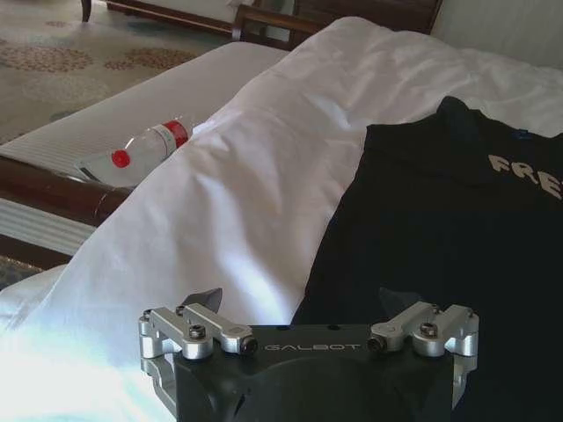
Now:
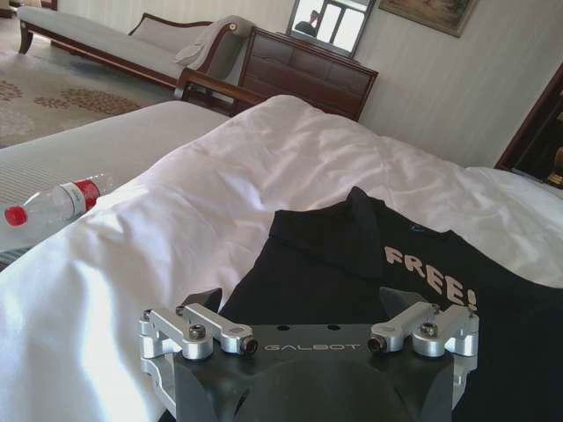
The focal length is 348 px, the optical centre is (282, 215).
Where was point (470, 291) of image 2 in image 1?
out of view
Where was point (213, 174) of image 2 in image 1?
[298, 95]
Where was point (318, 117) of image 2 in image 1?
[389, 35]
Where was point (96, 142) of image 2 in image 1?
[170, 90]
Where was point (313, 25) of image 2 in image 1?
out of view
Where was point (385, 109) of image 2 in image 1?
[460, 21]
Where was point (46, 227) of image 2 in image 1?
[146, 167]
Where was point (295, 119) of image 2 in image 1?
[364, 39]
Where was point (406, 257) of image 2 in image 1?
[514, 164]
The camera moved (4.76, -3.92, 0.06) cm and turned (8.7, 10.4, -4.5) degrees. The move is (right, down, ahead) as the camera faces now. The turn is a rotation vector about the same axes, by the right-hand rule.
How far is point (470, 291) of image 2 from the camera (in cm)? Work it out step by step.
In image 1: out of view, so can't triangulate
Depth ≈ 56.4 cm
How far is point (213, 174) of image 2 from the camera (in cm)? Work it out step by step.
In image 1: (298, 95)
Lens distortion: small
Corrected for the turn = (298, 95) rotated by (-8.7, -10.4, 4.5) degrees = (242, 150)
Disparity in x = 242 − 213 = 29 px
Pixels from centre = 242 − 282 = -40 px
Depth = (focal length × move right − pixels from centre × move ahead) ÷ disparity = (348 × 4.76 − (-40) × 0.06) ÷ 29 = (1656.48 − (-2.4)) ÷ 29 = 1658.88 ÷ 29 = 57.2 cm
